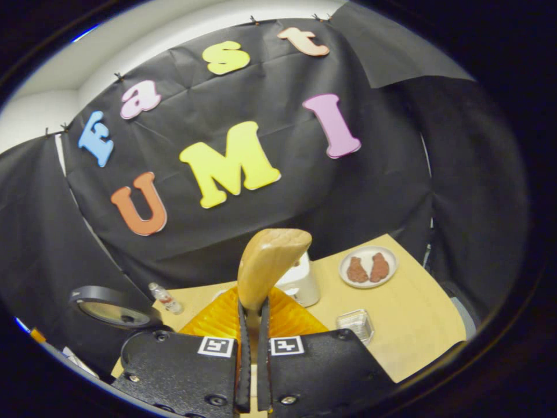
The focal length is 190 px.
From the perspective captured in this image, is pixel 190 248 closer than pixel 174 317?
No

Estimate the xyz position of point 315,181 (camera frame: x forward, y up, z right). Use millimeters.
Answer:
(748, 127, 156)

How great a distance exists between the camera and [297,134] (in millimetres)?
699

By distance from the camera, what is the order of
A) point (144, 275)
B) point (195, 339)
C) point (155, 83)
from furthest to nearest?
1. point (144, 275)
2. point (155, 83)
3. point (195, 339)

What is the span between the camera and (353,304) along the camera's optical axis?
0.450 meters

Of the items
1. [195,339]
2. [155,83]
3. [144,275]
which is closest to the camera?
[195,339]

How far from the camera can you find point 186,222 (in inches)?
29.88

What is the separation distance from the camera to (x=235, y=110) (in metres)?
0.658

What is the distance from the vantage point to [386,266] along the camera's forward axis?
0.518 metres

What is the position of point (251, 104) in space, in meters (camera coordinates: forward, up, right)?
(0.655, 0.495, -0.093)

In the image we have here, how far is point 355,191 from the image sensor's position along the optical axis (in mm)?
773

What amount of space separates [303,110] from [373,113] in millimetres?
338

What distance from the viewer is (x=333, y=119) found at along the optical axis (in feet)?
2.215

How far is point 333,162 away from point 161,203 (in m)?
0.776

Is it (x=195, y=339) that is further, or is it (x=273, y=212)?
(x=273, y=212)

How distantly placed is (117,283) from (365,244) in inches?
50.16

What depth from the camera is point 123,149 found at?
594 millimetres

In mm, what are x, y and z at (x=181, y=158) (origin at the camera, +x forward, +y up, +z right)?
(687, 250, -405)

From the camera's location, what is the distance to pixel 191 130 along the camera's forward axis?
66.0cm

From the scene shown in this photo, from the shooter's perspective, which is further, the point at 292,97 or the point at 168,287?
the point at 168,287

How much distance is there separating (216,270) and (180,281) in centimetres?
23.7

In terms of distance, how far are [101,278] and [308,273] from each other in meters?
1.074

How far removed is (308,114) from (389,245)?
26.40 inches
